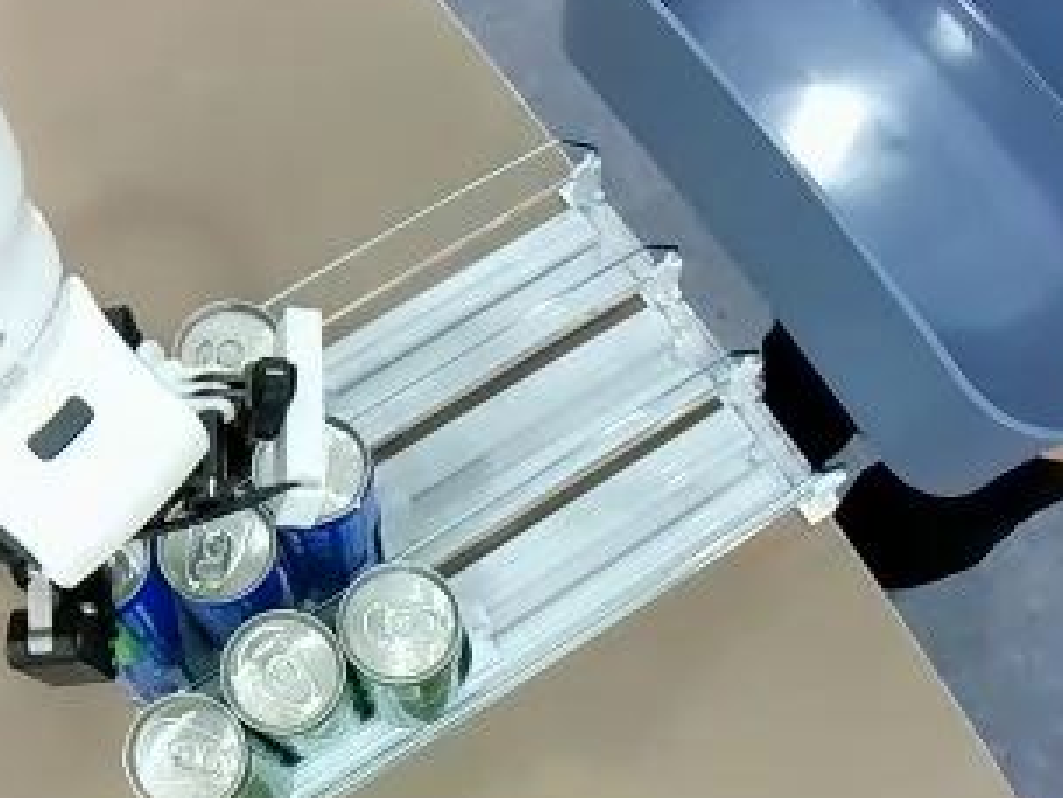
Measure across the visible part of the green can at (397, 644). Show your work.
True size ~ 4.9 cm
Endpoints: (347, 656), (463, 630)
Size in the image = sqrt((463 - 347)**2 + (656 - 630)**2) = 119 px
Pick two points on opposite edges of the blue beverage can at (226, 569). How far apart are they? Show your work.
True size ~ 4.6 cm
Endpoints: (180, 596), (274, 542)
Size in the image = sqrt((274 - 180)**2 + (596 - 542)**2) = 108 px
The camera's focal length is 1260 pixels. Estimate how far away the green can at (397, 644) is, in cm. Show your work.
Distance from the camera = focal length * true size / size in the image = 1260 * 4.9 / 119 = 51.9 cm
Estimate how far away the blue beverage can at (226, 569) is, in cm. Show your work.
Distance from the camera = focal length * true size / size in the image = 1260 * 4.6 / 108 = 53.7 cm
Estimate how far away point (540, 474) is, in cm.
67.8
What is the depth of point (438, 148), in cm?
74.3
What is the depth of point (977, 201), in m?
0.49
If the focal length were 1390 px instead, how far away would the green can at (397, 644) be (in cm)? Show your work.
Distance from the camera = focal length * true size / size in the image = 1390 * 4.9 / 119 = 57.2 cm
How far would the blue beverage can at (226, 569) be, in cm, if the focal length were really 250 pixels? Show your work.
Distance from the camera = focal length * true size / size in the image = 250 * 4.6 / 108 = 10.6 cm
